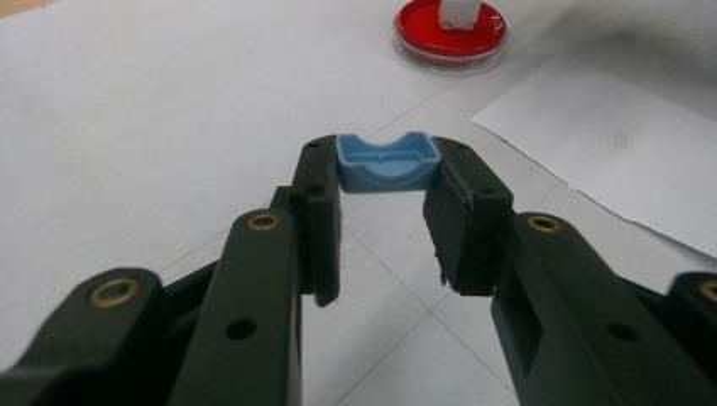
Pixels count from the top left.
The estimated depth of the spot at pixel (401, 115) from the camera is 223 mm.
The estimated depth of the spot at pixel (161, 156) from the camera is 205 mm.
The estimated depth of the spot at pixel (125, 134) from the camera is 215 mm.
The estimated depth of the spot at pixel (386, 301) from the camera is 156 mm.
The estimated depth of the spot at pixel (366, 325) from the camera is 150 mm.
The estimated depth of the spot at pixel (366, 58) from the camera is 257 mm.
